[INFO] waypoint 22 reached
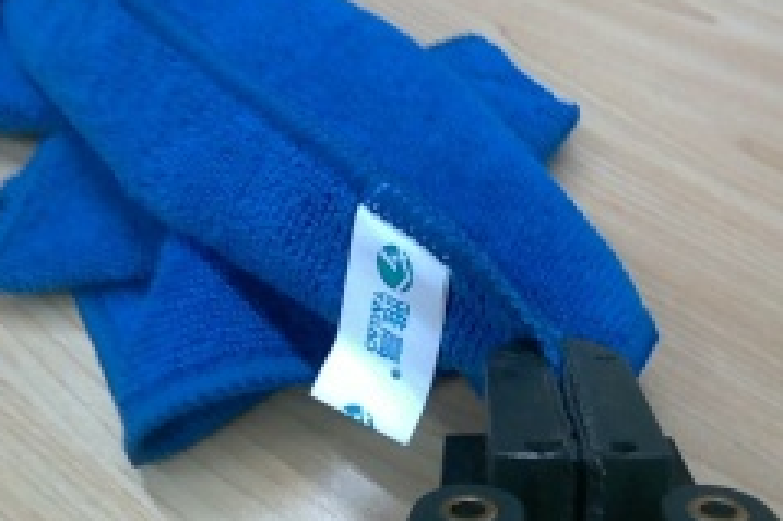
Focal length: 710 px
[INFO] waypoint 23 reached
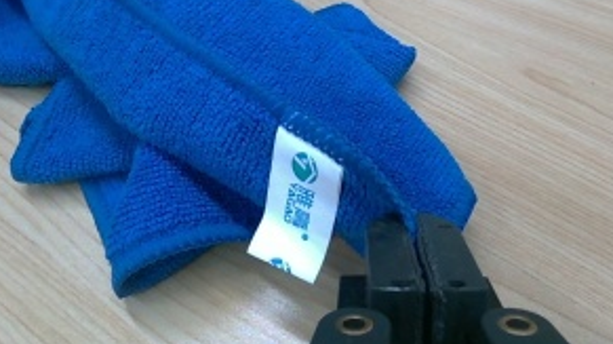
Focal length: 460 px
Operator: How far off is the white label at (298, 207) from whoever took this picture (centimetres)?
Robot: roughly 11.1 cm
